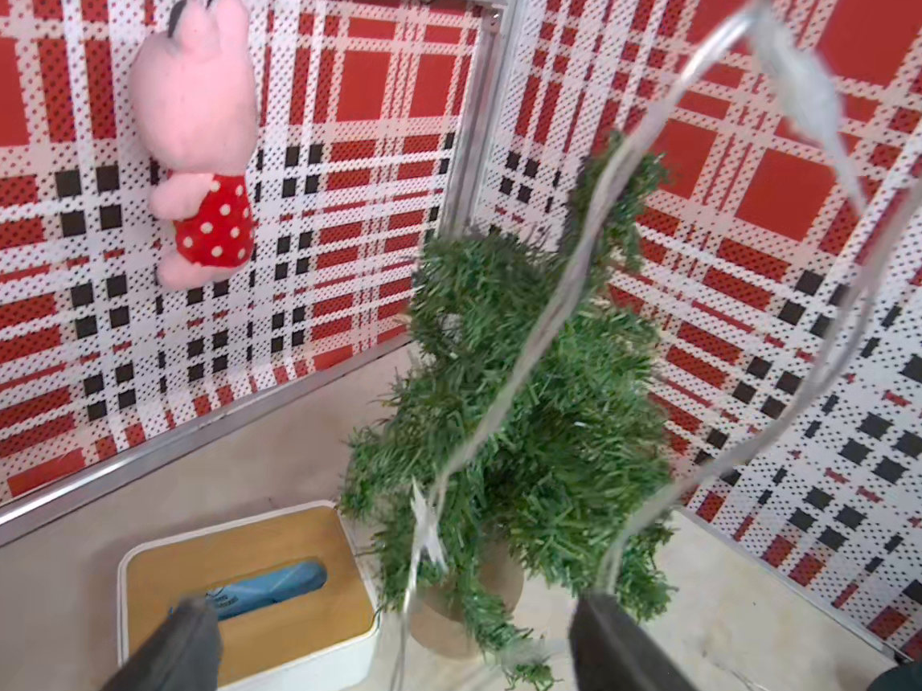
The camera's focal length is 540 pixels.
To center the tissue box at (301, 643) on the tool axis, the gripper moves 0.06 m to the left and 0.28 m down.
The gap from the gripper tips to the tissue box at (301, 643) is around 0.34 m.
